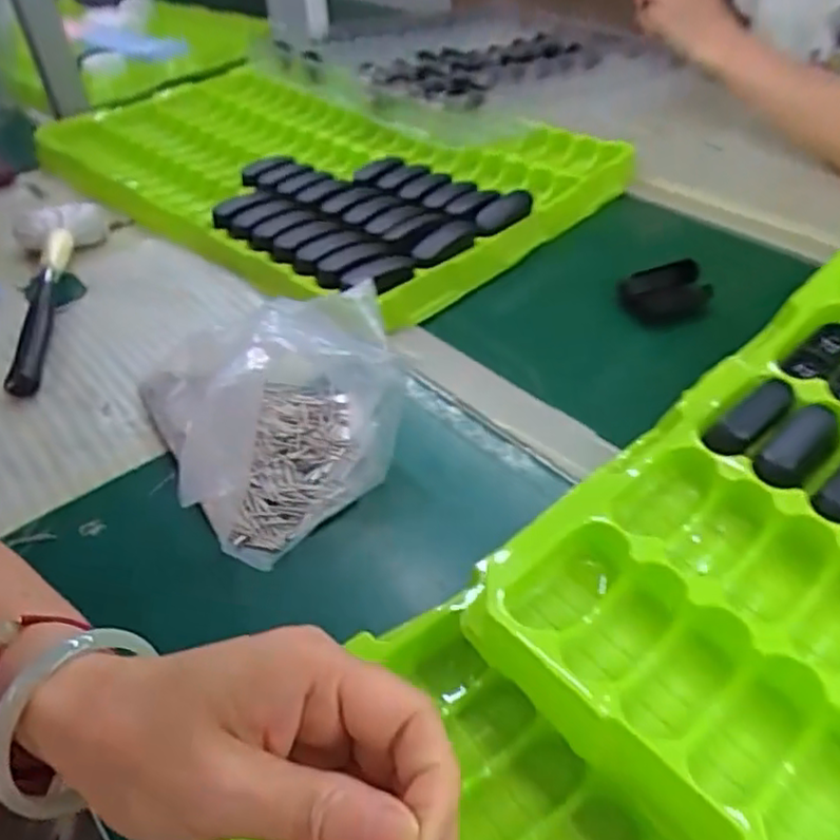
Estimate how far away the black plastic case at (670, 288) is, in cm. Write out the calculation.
Edges: (623, 309), (709, 284)
Physical size ≈ 7.2 cm
Size in the image = √((709 − 623)² + (309 − 284)²) = 90 px
Focal length ≈ 720 px
Distance = focal length × physical size / size in the image = 720 × 7.2 / 90 = 57.6 cm
